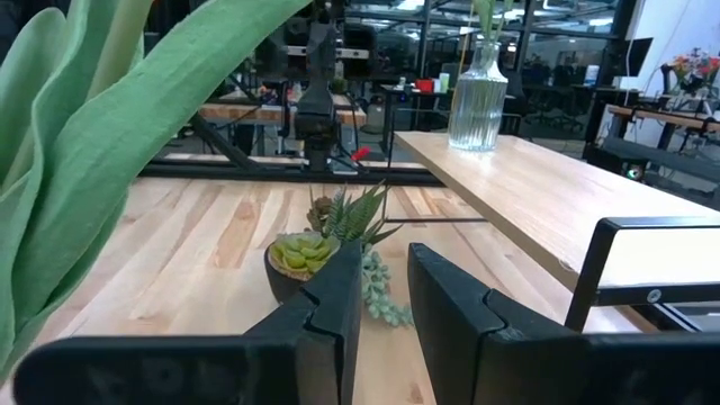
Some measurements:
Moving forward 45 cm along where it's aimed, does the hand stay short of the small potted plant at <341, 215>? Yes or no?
no
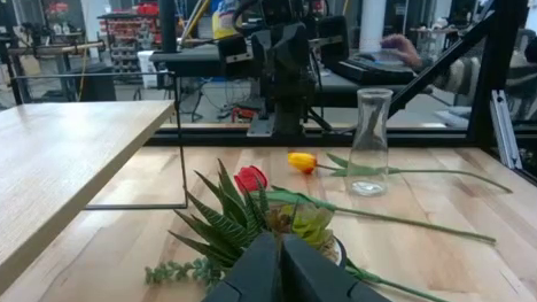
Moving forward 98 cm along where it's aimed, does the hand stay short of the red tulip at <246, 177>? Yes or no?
no
